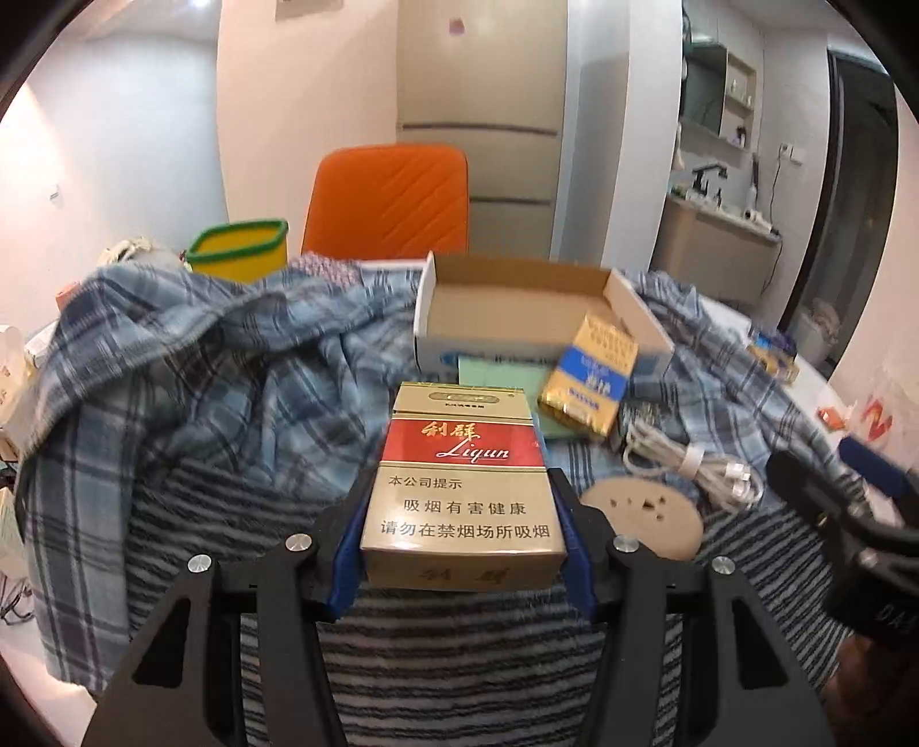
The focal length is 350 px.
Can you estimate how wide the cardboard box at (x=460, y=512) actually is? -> 5.3 centimetres
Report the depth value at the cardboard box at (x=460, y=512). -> 9.2 centimetres
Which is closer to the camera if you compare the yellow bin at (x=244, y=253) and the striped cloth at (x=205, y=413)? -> The striped cloth
